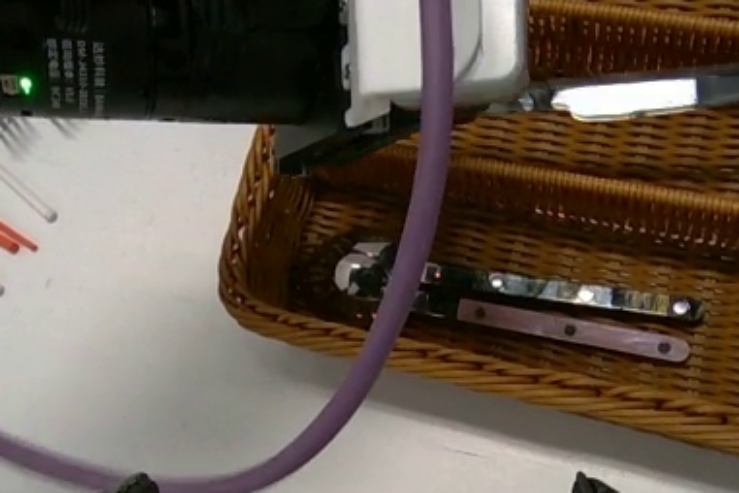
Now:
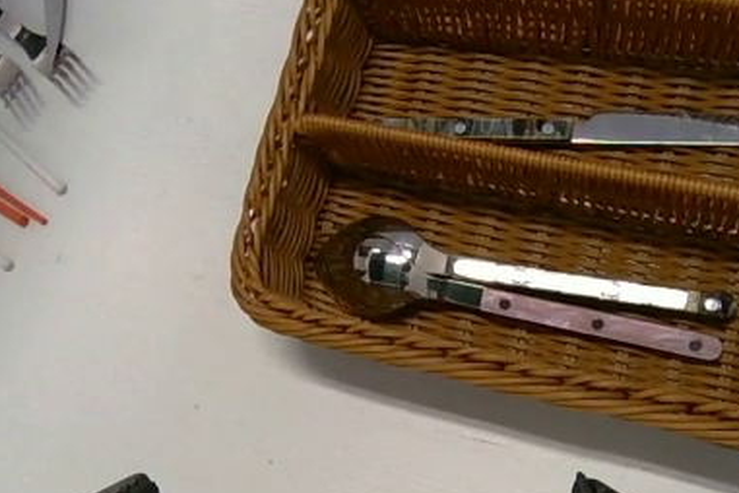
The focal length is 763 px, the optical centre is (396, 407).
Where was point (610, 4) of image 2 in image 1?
[580, 28]
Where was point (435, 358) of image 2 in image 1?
[415, 358]
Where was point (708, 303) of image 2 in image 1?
[677, 306]
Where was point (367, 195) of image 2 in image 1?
[351, 208]
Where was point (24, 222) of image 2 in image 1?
[14, 249]
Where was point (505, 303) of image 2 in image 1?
[481, 312]
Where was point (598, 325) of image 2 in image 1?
[571, 331]
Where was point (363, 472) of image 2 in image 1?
[348, 484]
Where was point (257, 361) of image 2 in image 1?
[243, 378]
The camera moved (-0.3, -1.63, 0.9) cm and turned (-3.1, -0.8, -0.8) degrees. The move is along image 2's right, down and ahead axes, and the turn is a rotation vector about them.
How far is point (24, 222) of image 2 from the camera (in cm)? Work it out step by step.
Same point in image 1: (14, 249)
Lens distortion: small
Without the rotation = (14, 249) rotated by (3.1, 0.8, 0.8) degrees = (25, 201)
Disparity in y = 201 - 222 = -21 px
Pixels from centre = 201 - 407 = -206 px
Depth = (focal length * move down - pixels from centre * move ahead) / disparity = (763 * (-1.63) - (-206) * 0.9) / (-21) = (-1243.69 - (-185.4)) / (-21) = -1058.29 / (-21) = 50.4 cm
